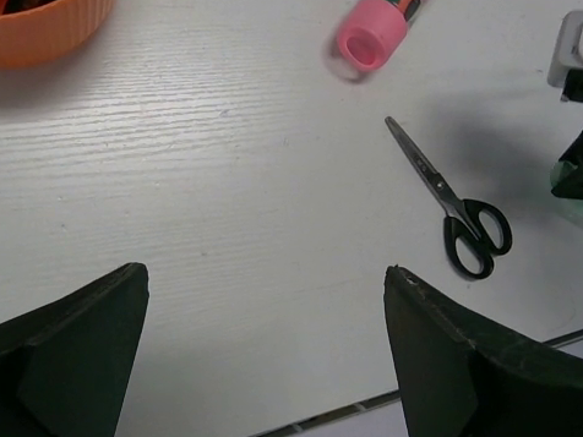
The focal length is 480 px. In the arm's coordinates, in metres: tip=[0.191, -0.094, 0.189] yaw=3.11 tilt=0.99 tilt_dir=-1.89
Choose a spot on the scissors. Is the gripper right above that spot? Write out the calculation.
Scissors: at (463, 225)
Going straight down, the gripper lands at: (167, 257)
Gap right in the image ~ 0.238 m
Gap up in the image ~ 0.025 m
Image right, in the arm's axes = (cos(yaw), sin(yaw)) = (cos(3.11), sin(3.11)) = (-1.000, 0.032)
Image up, in the arm's axes = (-sin(yaw), cos(yaw)) = (-0.032, -1.000)
Move = gap right * image right + gap up * image up = 0.238 * (-1.000, 0.032) + 0.025 * (-0.032, -1.000) = (-0.239, -0.017) m
Target = tip + move = (0.191, -0.094) + (-0.239, -0.017) = (-0.048, -0.111) m
Length of the move = sqrt((-0.239)**2 + (-0.017)**2) = 0.240 m
Lined up (within 0.02 m)? 0.240 >= 0.02, so no
